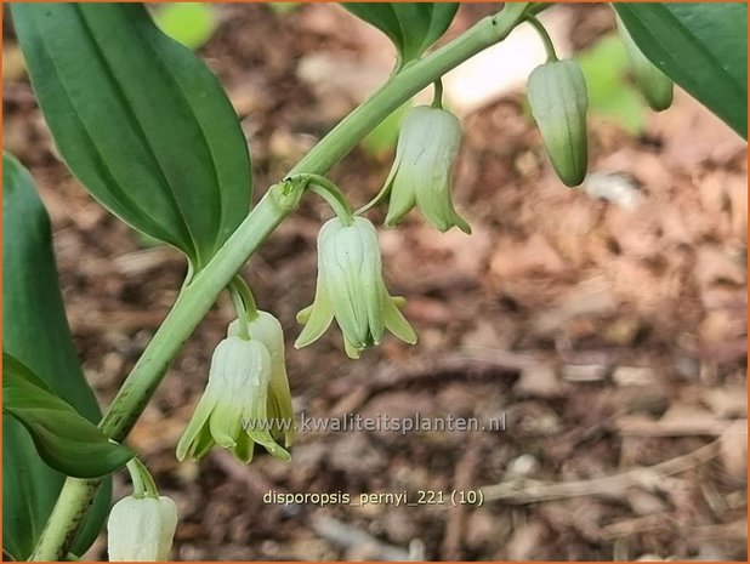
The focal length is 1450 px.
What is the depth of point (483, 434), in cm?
27.5
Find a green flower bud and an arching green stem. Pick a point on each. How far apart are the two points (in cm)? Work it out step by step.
Green flower bud: pixel (352, 290), depth ≈ 19.0 cm
Arching green stem: pixel (544, 38), depth ≈ 19.6 cm
Gap across the image ≈ 4.3 cm
Depth gap = 19.6 - 19.0 = 0.6 cm
Total distance = √(gap across the image² + depth gap²) = √(4.3² + 0.6²) = 4.3 cm
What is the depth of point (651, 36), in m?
0.181
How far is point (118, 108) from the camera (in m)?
0.198
